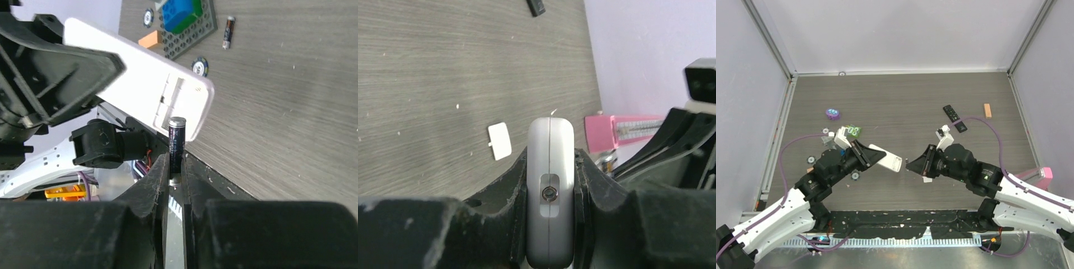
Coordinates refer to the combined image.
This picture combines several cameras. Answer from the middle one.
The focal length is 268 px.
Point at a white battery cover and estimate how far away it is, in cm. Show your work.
Position in the image: (499, 140)
Edge pixels: (494, 123), (503, 158)
Span in pixels = sqrt((503 - 494)^2 + (158 - 123)^2) = 36 px
Physical span ≈ 5.1 cm
Depth = focal length * physical span / span in pixels = 268 * 5.1 / 36 = 38.0 cm
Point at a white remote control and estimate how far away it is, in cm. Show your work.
Position in the image: (550, 157)
Edge pixels: (528, 192), (573, 192)
Span in pixels = 573 - 528 = 45 px
Physical span ≈ 1.5 cm
Depth = focal length * physical span / span in pixels = 268 * 1.5 / 45 = 8.9 cm
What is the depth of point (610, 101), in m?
0.799
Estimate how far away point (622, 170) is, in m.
0.233
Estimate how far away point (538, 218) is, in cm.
8.4
